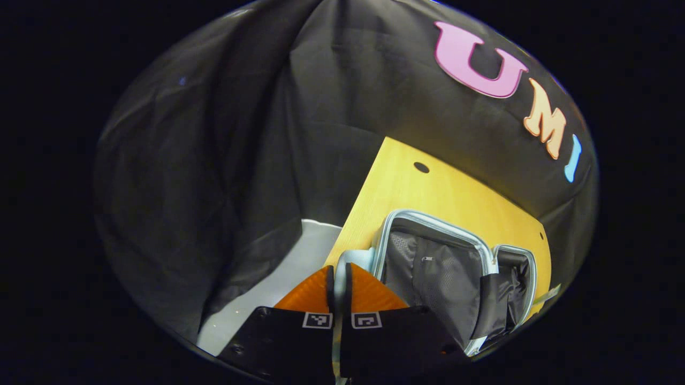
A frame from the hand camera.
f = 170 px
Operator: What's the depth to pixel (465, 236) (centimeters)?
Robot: About 21.5 cm
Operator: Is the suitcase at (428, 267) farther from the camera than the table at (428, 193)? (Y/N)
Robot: N
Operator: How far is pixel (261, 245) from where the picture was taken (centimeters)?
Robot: About 73.2 cm
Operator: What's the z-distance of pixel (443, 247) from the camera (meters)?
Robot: About 0.225 m
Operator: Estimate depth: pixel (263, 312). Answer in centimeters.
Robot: About 5.9 cm
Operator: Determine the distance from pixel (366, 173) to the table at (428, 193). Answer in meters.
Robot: About 0.344 m
